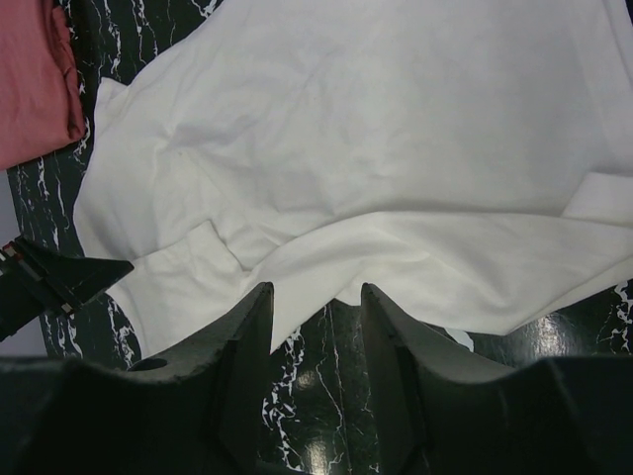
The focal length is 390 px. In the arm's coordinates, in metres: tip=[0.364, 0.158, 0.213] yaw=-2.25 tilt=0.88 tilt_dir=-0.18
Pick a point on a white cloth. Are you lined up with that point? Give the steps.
White cloth: pixel (317, 148)
Where the gripper would land if it went straight down: (438, 237)
Gap right in the picture: about -0.110 m
Gap up in the picture: about 0.077 m
Picture right, in the arm's axes = (cos(yaw), sin(yaw)) = (cos(-2.25), sin(-2.25)) = (-0.628, -0.778)
Picture up, in the arm's axes = (-sin(yaw), cos(yaw)) = (0.778, -0.628)
Move = gap right * picture right + gap up * picture up = -0.110 * (-0.628, -0.778) + 0.077 * (0.778, -0.628) = (0.129, 0.037) m
Target = tip + move = (0.364, 0.158) + (0.129, 0.037) = (0.493, 0.195) m
Length of the move = sqrt(0.129^2 + 0.037^2) = 0.134 m
Lined up (within 0.02 m)? 0.134 >= 0.02, so no
